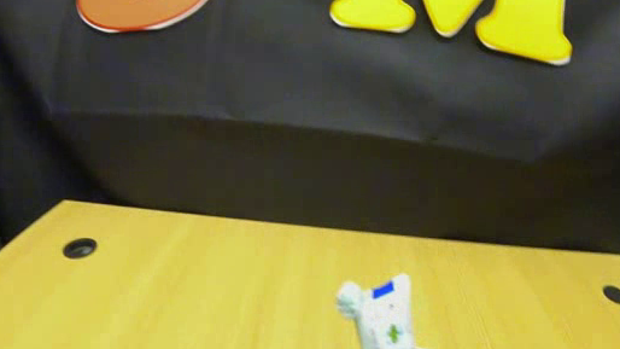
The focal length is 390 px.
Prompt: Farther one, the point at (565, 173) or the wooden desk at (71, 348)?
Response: The point at (565, 173) is the more distant one.

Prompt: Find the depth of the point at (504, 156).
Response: It's about 48.1 cm away.

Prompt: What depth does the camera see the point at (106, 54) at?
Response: Its depth is about 50.9 cm.

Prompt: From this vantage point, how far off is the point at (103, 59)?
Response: The camera is 51.2 cm from the point at (103, 59).

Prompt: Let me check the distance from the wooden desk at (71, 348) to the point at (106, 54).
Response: About 45.5 cm apart.

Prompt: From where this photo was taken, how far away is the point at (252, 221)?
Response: I'd estimate 58.2 cm.

